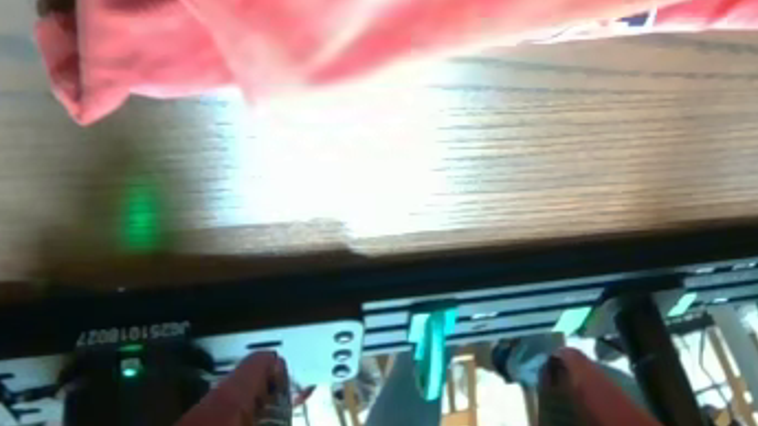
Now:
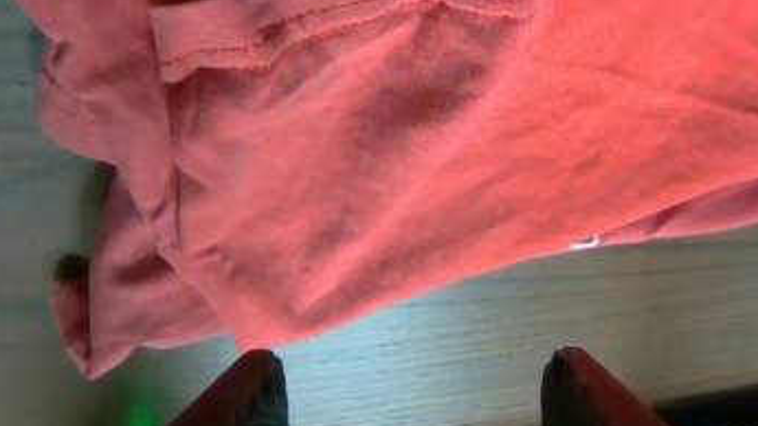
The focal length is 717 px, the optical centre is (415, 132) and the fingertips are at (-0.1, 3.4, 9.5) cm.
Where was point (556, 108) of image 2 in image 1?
out of view
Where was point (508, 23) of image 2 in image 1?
out of view
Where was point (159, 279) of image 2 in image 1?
[157, 10]
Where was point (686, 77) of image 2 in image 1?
out of view
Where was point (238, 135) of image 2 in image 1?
out of view
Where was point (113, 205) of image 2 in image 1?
out of view
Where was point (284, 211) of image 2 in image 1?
out of view
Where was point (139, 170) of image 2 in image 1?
out of view
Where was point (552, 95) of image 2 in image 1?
out of view
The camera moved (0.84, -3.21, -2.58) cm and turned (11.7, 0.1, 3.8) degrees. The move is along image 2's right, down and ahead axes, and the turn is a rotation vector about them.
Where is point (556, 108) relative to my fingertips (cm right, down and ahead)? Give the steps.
In image 1: out of view, so can't triangulate
Depth ≈ 21.8 cm
Right of the camera = (x − centre x) × depth ÷ focal length = (556 − 415) × 21.8 ÷ 717 = 4.3 cm
Down from the camera = (y − centre y) × depth ÷ focal length = (108 − 132) × 21.8 ÷ 717 = -0.7 cm
Offset = (right, down, depth) − fingertips = (4.3, -0.7, 21.8) − (-0.1, 3.4, 9.5) = (4.4, -4.1, 12.3) cm
Between the fingers? no
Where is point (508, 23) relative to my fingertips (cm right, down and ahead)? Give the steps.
In image 1: out of view, so can't triangulate
Depth ≈ 18.7 cm
Right of the camera = (x − centre x) × depth ÷ focal length = (508 − 415) × 18.7 ÷ 717 = 2.4 cm
Down from the camera = (y − centre y) × depth ÷ focal length = (23 − 132) × 18.7 ÷ 717 = -2.8 cm
Offset = (right, down, depth) − fingertips = (2.4, -2.8, 18.7) − (-0.1, 3.4, 9.5) = (2.5, -6.2, 9.2) cm
Between the fingers? no
